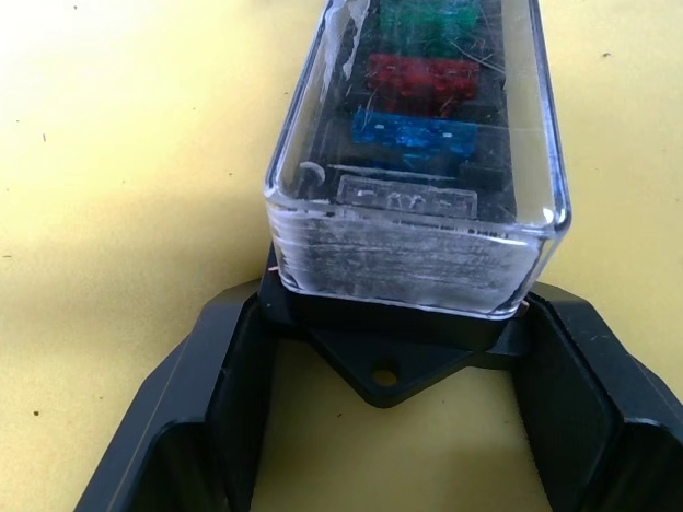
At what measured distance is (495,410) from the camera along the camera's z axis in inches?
3.26

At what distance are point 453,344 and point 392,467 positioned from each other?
2.6 cm

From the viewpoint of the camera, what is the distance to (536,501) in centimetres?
7.4

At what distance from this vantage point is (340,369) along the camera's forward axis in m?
0.08

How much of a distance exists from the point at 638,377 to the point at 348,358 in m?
0.04

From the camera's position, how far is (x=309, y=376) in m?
0.09

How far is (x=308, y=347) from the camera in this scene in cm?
8.8

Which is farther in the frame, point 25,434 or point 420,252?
point 25,434

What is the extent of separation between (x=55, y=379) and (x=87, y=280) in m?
0.02

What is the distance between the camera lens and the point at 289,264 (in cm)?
6.4

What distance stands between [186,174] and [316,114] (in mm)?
55

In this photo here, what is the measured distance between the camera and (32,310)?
0.09 metres

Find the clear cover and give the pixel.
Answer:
(419, 229)

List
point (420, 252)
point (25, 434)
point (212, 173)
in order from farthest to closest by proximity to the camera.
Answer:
point (212, 173), point (25, 434), point (420, 252)

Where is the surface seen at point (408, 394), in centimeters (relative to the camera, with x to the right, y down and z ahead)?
(1.1, 2.4, 7.4)

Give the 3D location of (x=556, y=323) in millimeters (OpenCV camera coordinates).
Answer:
(35, 11, 71)

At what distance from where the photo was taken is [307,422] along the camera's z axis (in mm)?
82
